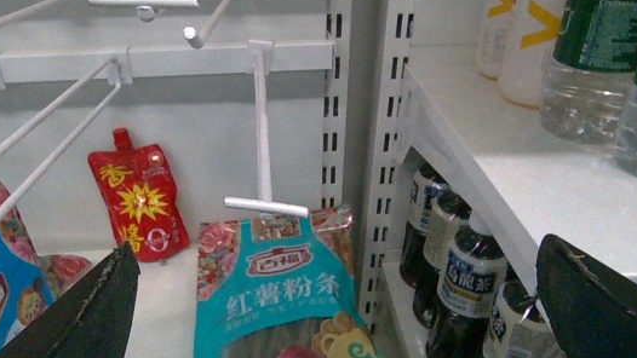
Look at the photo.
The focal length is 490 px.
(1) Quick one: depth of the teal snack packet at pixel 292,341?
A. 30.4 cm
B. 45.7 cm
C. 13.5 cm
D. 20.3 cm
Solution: B. 45.7 cm
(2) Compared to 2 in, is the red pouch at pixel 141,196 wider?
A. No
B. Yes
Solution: B. Yes
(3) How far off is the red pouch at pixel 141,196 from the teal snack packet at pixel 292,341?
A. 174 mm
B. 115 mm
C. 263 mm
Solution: C. 263 mm
